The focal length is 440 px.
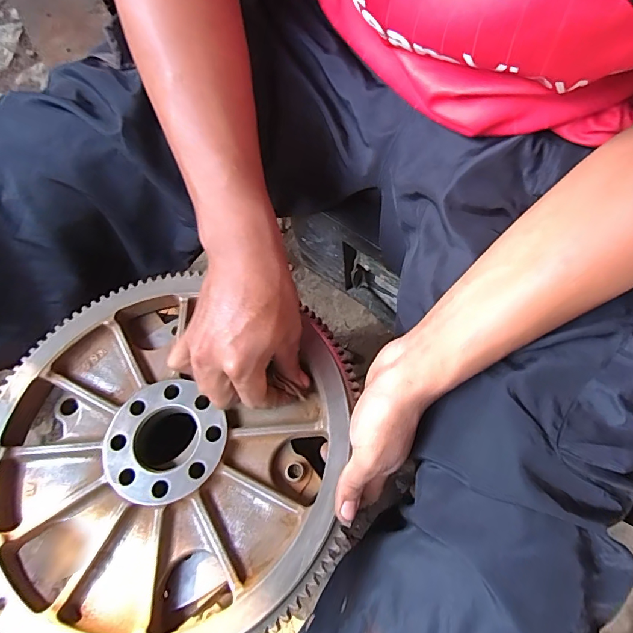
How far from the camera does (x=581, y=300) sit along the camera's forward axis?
0.884ft

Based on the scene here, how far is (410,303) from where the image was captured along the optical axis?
0.37 metres

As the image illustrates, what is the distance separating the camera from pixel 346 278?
0.61m

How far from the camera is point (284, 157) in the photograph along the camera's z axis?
42.6 centimetres

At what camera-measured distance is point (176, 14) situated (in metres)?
0.30

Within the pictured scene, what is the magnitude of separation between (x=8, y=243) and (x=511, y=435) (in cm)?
49.7

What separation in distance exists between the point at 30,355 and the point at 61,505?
0.14m

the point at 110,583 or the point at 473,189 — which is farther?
the point at 110,583

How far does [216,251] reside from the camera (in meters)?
0.34

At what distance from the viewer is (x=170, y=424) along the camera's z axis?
0.41m

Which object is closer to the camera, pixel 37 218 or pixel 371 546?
pixel 371 546

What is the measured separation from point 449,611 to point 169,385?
0.907 ft

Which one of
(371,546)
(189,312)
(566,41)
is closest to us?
(566,41)

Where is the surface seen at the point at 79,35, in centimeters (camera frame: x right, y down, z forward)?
(-46.1, -55.6, 88.5)

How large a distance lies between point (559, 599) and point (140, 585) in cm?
29.0

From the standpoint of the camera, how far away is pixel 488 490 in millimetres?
281

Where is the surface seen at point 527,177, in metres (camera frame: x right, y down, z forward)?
(0.158, -0.104, 0.306)

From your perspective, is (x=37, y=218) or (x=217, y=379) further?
(x=37, y=218)

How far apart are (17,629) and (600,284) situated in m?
0.46

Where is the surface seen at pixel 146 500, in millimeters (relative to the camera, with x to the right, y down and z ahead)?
(-128, 140, 368)

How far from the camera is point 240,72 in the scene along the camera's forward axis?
1.093 feet

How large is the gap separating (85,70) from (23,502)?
36.5cm

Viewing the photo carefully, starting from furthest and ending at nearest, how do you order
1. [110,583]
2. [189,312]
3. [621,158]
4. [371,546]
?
[189,312]
[371,546]
[110,583]
[621,158]
